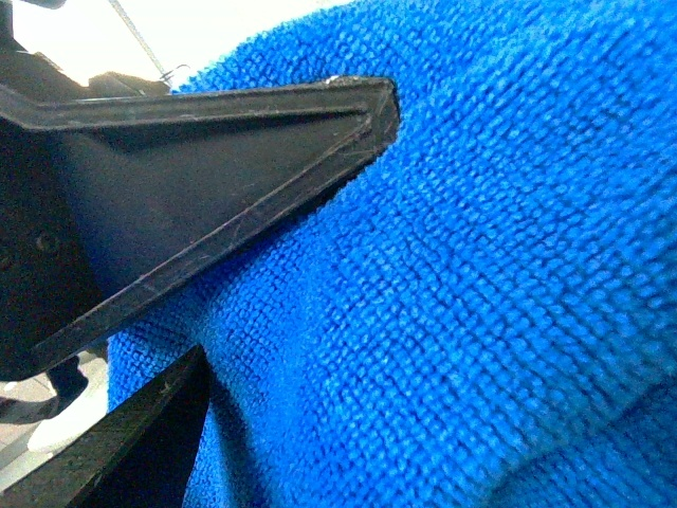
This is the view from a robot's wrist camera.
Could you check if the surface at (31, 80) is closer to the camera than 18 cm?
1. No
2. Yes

2

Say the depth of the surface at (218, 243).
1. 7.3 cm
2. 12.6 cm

1

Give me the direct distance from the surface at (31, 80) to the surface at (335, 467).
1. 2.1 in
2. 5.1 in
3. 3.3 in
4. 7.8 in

3

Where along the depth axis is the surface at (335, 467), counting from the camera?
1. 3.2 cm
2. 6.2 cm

2

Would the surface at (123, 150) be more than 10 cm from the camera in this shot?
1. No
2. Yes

1

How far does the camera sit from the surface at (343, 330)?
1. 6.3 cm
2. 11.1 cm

1

